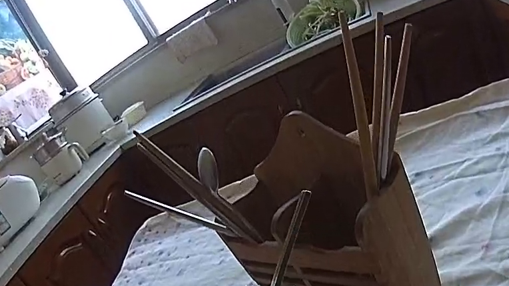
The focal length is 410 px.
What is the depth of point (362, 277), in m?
0.263
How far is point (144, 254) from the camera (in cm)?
70.5
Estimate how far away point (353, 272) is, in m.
0.267
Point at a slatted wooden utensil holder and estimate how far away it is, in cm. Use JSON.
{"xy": [361, 269], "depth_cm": 25.8}
